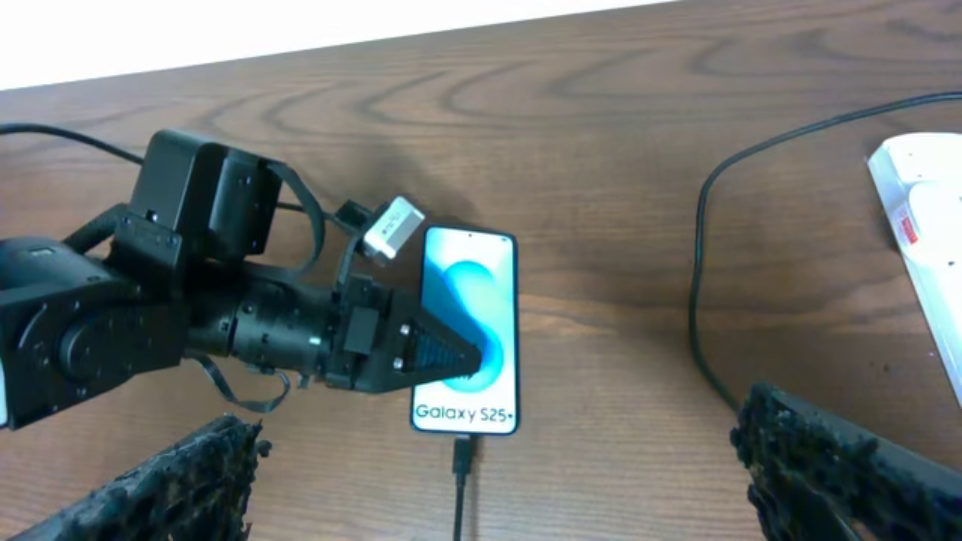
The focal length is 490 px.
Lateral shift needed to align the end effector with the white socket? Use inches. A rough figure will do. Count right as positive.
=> 12
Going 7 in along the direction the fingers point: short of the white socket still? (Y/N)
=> Y.
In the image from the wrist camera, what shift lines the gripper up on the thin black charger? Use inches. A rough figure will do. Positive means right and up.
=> 0, -7
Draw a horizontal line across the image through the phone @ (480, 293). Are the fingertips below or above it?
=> Below.
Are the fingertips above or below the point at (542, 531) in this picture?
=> Above.
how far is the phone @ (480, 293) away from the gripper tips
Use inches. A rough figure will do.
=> 11
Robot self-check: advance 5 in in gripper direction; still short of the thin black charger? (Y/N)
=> Y.
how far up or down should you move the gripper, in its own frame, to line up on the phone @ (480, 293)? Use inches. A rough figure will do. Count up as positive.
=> -4
